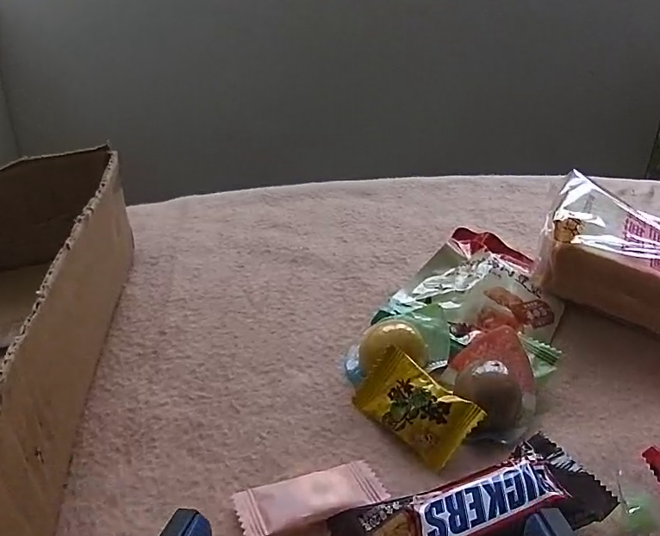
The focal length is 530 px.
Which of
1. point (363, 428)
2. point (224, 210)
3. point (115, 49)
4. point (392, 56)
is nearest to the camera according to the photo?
point (363, 428)

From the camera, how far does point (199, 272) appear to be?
0.884 feet

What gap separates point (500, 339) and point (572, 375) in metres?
0.041

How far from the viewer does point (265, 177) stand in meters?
0.795

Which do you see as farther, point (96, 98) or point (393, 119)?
point (393, 119)

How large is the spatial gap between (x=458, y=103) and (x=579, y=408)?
0.679 m

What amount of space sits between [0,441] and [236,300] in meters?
0.147

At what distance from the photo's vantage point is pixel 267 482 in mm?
168

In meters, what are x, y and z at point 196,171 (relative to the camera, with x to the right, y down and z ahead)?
(-0.197, -0.147, 0.765)

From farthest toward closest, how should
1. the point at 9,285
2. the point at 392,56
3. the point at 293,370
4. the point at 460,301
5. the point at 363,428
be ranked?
the point at 392,56 > the point at 9,285 > the point at 460,301 > the point at 293,370 > the point at 363,428

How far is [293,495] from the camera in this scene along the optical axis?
6.18 inches

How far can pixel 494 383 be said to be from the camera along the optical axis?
7.20 inches

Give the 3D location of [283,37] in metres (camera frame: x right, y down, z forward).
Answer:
(-0.067, -0.322, 0.687)

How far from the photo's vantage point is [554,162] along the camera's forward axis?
2.867 ft

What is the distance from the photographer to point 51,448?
149mm

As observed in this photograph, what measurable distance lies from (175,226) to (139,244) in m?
0.026

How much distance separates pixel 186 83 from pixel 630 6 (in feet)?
2.352

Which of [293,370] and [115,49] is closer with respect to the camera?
[293,370]

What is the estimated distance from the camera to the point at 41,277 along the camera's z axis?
268mm

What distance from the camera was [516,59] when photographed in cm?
76.0

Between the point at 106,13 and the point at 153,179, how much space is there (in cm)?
26.2

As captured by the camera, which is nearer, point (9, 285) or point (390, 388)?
point (390, 388)

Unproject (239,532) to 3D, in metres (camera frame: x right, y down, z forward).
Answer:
(-0.030, 0.081, 0.149)
